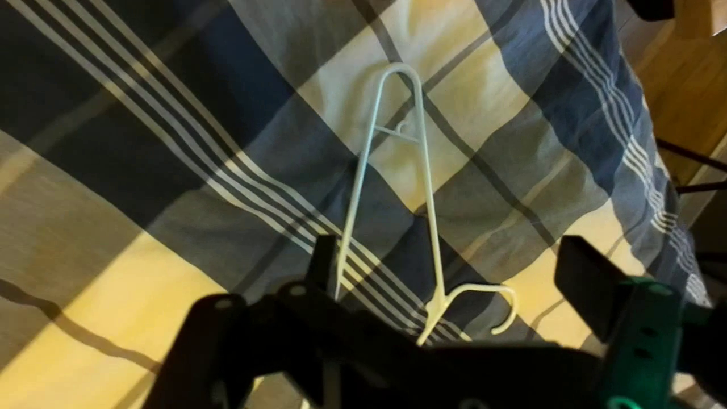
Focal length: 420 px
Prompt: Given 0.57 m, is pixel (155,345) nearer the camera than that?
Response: yes

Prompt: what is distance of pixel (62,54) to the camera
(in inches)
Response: 9.7 in

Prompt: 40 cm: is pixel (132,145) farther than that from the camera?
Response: no

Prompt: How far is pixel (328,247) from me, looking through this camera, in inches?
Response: 5.6 in

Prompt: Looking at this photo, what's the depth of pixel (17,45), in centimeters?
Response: 23.7 cm

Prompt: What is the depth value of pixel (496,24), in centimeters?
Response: 35.8 cm

